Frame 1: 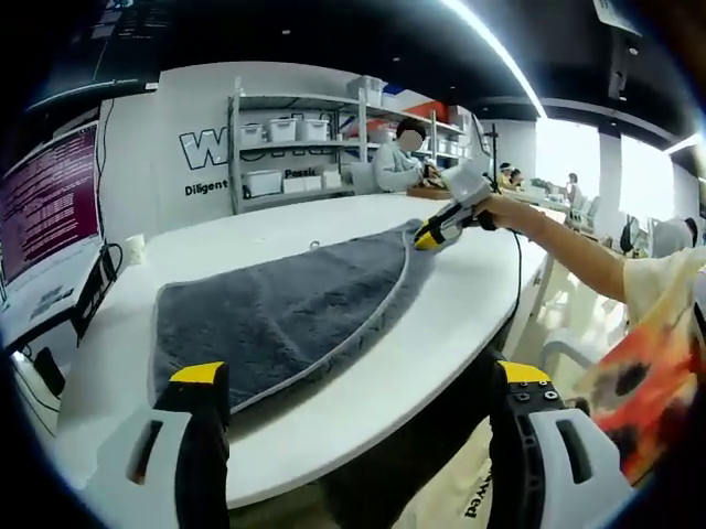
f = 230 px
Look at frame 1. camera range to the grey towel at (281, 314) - 0.9 feet
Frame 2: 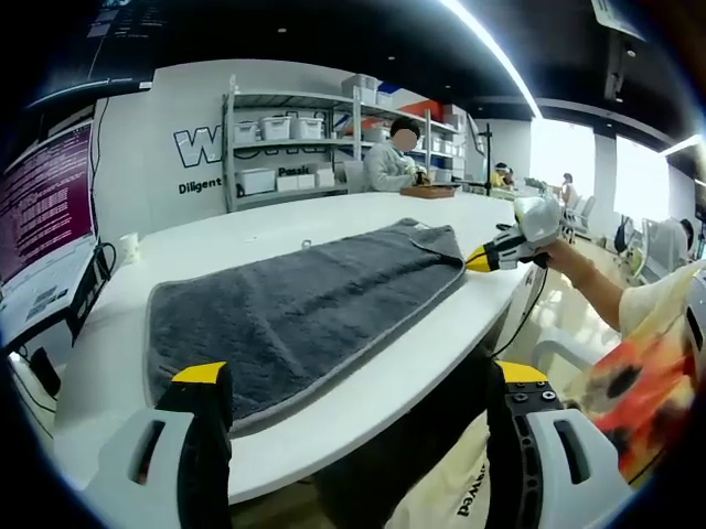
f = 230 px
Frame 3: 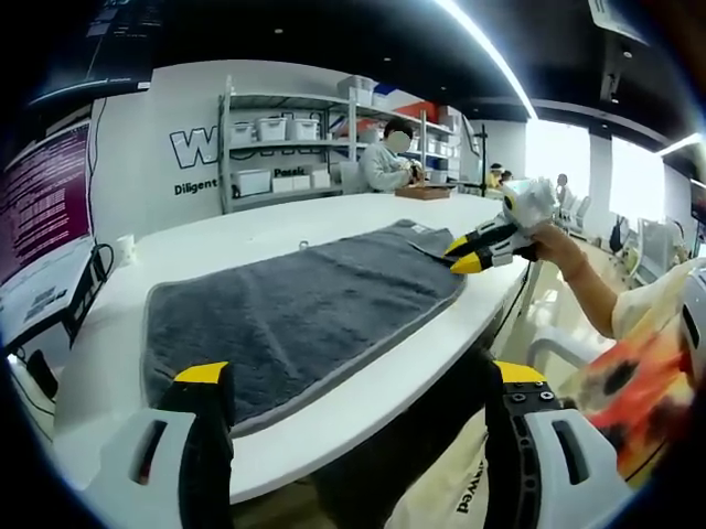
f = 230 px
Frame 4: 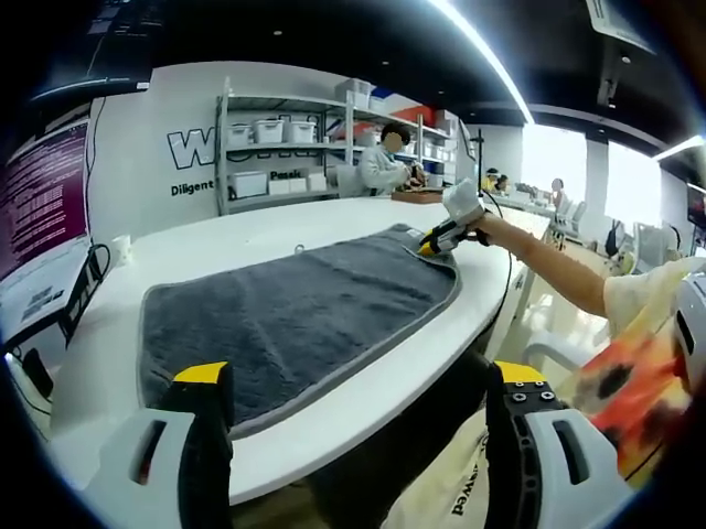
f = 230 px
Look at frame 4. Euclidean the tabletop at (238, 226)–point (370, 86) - 9.5 feet
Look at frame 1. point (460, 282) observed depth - 1.2 feet
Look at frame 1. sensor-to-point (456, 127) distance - 13.1 feet
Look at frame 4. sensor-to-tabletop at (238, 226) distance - 2.6 feet
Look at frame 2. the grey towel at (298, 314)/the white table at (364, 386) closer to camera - the white table
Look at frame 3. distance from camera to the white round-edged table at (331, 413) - 0.5 feet
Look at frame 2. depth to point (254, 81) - 6.5 feet
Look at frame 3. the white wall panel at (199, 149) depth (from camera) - 6.3 feet
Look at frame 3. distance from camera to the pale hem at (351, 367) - 0.7 feet
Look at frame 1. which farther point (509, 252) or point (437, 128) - point (437, 128)
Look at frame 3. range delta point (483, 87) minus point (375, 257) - 8.6 feet
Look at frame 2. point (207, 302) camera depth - 1.0 feet
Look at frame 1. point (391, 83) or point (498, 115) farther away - point (498, 115)
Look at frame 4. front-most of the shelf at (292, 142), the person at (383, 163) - the person
